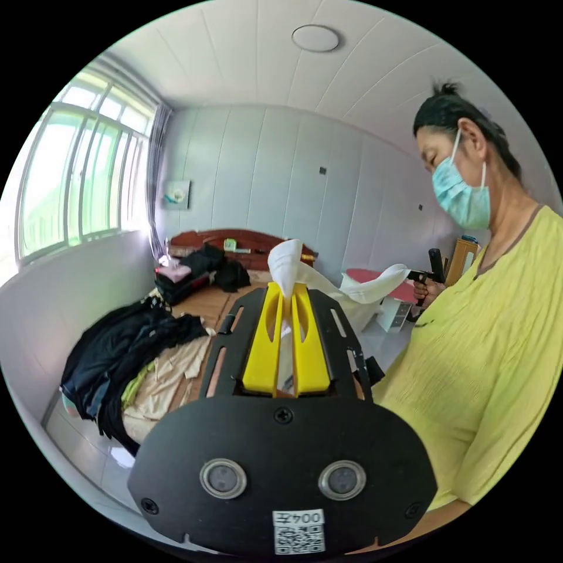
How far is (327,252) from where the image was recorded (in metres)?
2.948

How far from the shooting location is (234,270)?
2237 millimetres

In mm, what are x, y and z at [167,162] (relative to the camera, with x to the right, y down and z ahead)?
(-2119, -2249, 2016)

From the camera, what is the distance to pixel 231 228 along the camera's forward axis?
265.0 cm

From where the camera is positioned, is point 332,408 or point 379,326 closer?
point 332,408

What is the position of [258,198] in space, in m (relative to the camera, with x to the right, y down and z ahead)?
(-0.421, -1.462, 2.486)

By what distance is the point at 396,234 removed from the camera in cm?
288.3

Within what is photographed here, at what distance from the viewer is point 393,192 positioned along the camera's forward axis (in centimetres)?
252.7

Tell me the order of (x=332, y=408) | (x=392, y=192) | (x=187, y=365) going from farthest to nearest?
(x=392, y=192) → (x=187, y=365) → (x=332, y=408)

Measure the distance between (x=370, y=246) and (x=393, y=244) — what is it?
0.608 meters

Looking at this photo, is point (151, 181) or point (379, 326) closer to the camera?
point (151, 181)

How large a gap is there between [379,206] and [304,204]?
4.926 ft

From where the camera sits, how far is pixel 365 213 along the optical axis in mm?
2696

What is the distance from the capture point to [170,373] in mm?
808

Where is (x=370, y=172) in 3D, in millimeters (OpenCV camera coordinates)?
(1608, -2120, 2378)

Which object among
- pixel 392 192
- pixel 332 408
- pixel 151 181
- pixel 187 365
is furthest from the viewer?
pixel 392 192

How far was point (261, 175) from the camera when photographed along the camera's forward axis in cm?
232.7

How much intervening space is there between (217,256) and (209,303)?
0.770 meters

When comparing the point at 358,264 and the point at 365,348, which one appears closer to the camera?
the point at 365,348

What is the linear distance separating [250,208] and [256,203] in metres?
0.125

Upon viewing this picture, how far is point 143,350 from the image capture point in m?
0.805

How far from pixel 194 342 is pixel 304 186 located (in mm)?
2699

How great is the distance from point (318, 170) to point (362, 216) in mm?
1152
